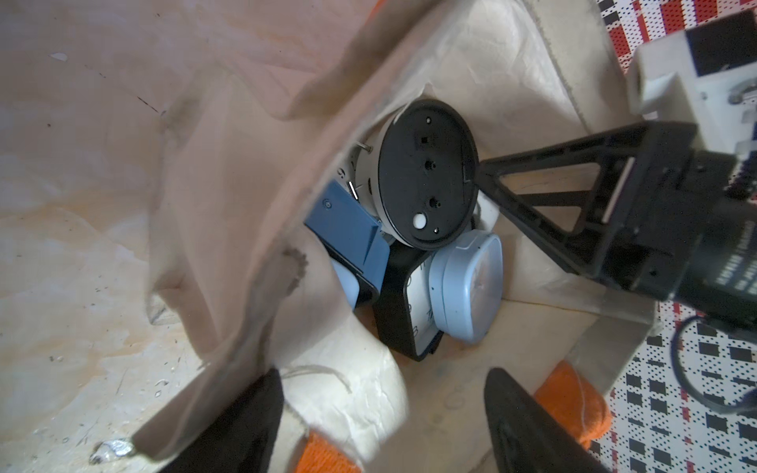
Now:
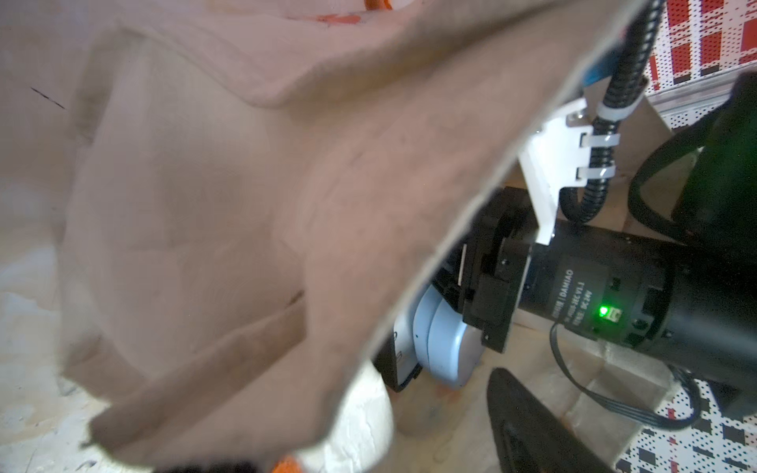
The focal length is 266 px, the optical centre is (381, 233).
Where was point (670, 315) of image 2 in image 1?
moved
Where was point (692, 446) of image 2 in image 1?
[705, 450]
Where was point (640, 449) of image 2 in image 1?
[652, 453]
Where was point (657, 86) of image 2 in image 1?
hidden
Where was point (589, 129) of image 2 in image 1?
moved
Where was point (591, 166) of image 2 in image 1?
moved
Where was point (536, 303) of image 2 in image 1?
moved
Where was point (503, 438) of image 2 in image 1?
on the gripper
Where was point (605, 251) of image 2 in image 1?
moved
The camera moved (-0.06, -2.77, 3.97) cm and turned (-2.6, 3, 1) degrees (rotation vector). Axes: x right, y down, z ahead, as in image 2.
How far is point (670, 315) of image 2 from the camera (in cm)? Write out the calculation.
Same point in image 1: it moved, so can't triangulate
Depth ≈ 11.6 cm
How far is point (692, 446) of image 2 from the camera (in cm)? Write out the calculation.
Same point in image 1: (705, 450)
Lens distortion: small, but non-square pixels can throw off triangulation
Depth ≈ 45.8 cm
